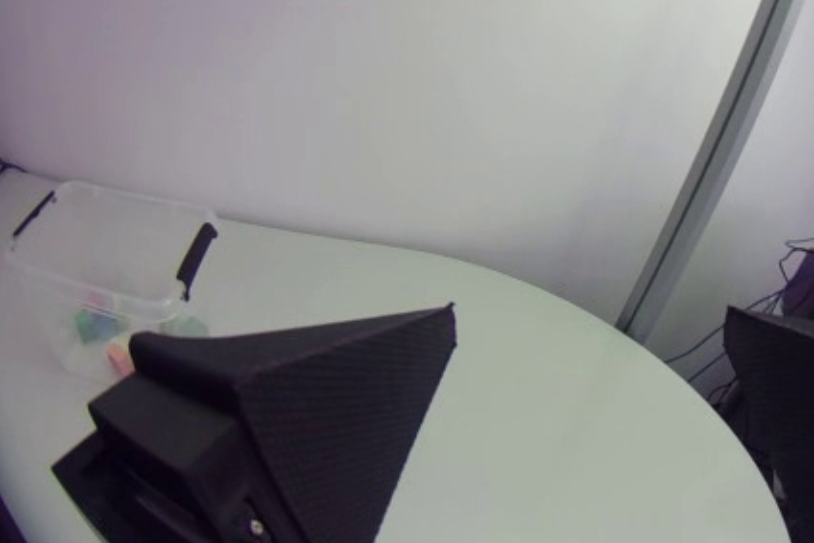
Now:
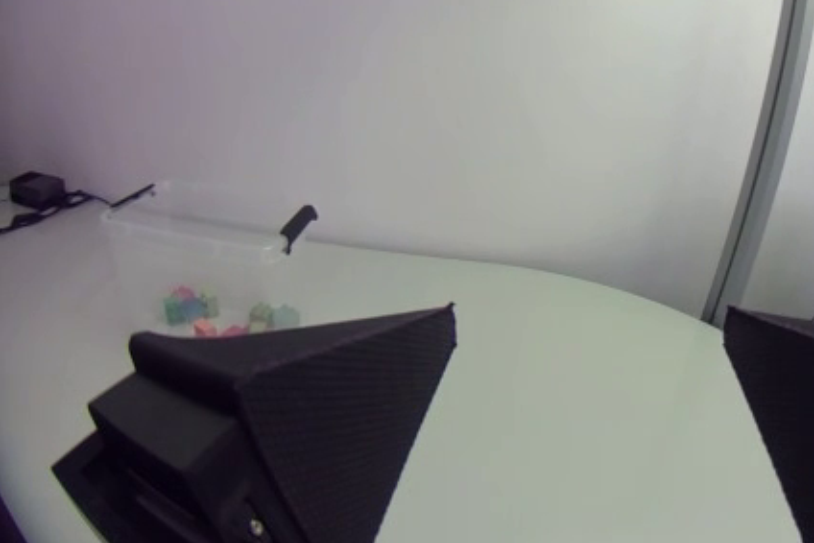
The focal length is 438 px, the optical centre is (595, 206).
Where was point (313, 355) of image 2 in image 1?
on the gripper
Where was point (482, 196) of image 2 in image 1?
[398, 181]
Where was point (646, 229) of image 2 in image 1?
[568, 222]
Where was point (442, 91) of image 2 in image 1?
[361, 64]
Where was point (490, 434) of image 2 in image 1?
[404, 476]
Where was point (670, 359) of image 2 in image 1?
[583, 380]
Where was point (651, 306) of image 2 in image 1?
[567, 310]
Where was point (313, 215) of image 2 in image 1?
[213, 234]
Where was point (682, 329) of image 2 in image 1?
[597, 340]
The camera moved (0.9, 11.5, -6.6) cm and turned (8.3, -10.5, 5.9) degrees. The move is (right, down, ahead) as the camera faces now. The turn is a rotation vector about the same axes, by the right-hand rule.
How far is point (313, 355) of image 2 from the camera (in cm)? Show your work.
Same point in image 1: it moves with the camera, so can't triangulate
Depth by eye ≈ 5.0 cm
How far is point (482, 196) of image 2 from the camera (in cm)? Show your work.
Same point in image 1: (398, 181)
Lens distortion: too large to triangulate
Depth by eye ≈ 85.4 cm
